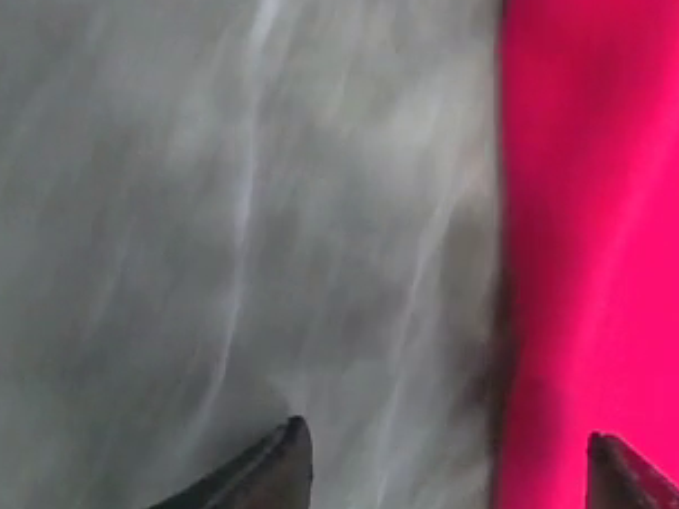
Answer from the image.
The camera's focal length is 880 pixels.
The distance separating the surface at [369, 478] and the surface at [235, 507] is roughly 60 mm.
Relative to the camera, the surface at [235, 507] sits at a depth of 106 mm.
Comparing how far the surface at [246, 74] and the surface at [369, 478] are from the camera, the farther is the surface at [369, 478].
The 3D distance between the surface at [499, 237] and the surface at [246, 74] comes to 55 mm.
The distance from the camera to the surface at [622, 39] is 145 mm.
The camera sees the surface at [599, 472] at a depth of 124 mm.
